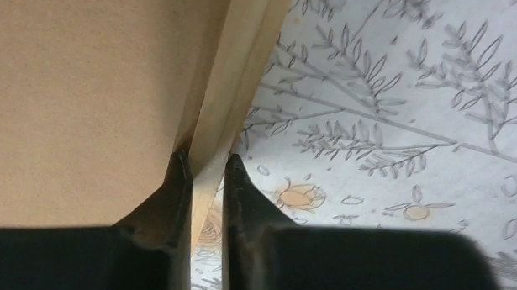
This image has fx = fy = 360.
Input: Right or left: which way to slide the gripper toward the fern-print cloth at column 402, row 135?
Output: Right.
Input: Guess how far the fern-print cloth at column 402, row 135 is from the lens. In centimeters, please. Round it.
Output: Approximately 13 centimetres.
